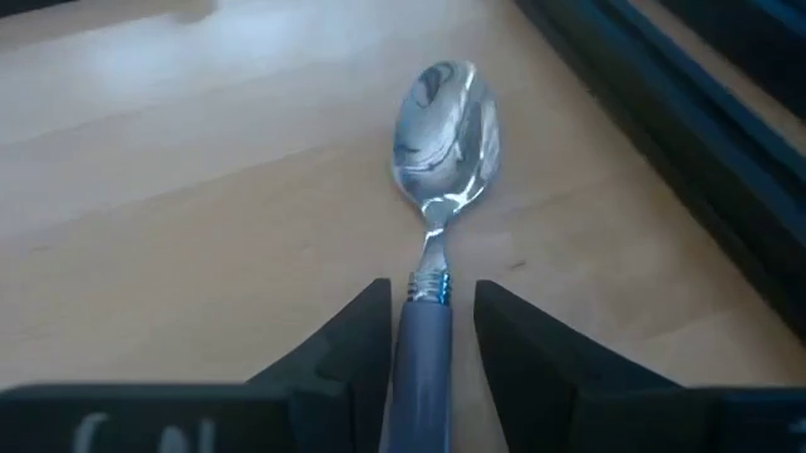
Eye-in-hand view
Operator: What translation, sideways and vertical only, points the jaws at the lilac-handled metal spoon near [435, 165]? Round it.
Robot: Shift 0 cm left and 3 cm up.
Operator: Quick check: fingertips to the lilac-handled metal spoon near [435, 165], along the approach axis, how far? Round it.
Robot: Still 2 cm.
